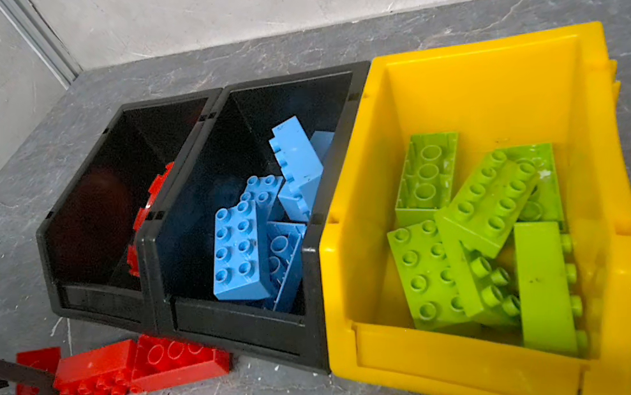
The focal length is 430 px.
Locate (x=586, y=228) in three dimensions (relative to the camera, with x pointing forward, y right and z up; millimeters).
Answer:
(205, 117, -13)

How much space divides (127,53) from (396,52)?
489 millimetres

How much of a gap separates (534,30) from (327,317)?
0.299 meters

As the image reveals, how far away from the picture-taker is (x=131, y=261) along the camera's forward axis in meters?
0.357

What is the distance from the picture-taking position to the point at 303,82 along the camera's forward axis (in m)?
0.302

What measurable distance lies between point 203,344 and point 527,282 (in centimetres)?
17.8

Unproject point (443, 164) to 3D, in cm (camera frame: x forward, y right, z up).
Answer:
(29.3, 8.0, 2.0)

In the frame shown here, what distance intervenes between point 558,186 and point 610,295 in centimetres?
10.9

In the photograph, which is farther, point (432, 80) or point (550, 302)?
point (432, 80)

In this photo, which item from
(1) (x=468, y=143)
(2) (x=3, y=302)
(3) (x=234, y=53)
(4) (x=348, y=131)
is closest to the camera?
(4) (x=348, y=131)

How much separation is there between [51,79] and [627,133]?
0.846 metres

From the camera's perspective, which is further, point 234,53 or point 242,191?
point 234,53

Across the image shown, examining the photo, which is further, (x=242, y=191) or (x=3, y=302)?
(x=3, y=302)

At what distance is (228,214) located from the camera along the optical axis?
0.287 metres

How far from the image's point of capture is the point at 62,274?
12.56 inches

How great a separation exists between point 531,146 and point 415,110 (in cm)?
7.3

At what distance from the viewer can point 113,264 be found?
1.206 feet

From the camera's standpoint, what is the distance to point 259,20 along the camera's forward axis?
0.566m

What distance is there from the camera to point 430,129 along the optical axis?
0.986 feet

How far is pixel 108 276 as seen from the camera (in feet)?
1.181

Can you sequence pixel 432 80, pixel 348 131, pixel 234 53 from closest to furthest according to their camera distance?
pixel 348 131 → pixel 432 80 → pixel 234 53

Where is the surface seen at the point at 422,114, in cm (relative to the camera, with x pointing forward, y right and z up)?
(29.3, 6.7, 5.0)

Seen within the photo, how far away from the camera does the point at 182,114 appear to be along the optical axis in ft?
1.174
